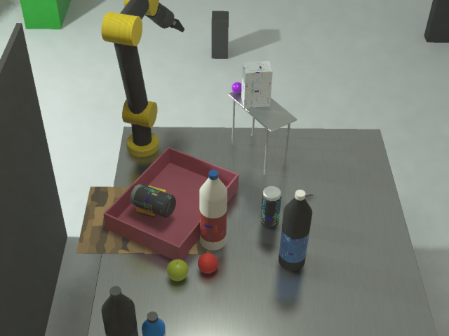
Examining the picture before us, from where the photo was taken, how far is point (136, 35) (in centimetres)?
215.5

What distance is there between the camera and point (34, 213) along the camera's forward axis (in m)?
2.587

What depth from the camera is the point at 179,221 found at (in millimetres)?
2309

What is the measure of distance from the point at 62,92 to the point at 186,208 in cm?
196.0

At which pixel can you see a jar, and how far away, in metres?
(271,206), 2.223 metres

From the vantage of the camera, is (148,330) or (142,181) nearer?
(148,330)

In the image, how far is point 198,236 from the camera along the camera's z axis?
7.375 feet

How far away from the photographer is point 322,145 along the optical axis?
2630 millimetres

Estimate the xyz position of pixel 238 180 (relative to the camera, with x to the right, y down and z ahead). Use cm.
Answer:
(5.3, 4.8, 247.3)

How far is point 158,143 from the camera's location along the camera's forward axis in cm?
258.0

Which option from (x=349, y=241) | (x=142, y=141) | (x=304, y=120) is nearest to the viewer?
(x=349, y=241)

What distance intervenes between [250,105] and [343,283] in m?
0.722

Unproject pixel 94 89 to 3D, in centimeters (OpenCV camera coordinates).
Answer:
(-79.1, -47.5, 404.6)

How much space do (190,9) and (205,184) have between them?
2.986m

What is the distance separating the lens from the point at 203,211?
211.1cm

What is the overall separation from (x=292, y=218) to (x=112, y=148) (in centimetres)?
185.3

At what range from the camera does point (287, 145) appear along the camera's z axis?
2.474 m

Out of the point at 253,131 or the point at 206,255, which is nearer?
the point at 206,255

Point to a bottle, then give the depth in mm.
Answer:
(213, 212), 2095 mm
